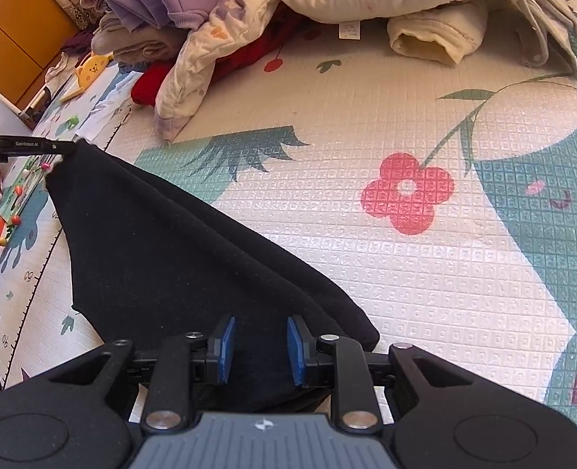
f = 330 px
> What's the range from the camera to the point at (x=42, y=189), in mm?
Around 496 millimeters.
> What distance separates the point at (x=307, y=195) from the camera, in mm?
Around 229 millimeters.
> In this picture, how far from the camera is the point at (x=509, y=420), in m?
Around 0.05 meters.
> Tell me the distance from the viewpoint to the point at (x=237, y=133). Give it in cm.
Around 30 centimeters.
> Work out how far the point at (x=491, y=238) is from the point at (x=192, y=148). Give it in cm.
Around 27 centimeters.
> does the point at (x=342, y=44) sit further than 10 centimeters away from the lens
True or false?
True.
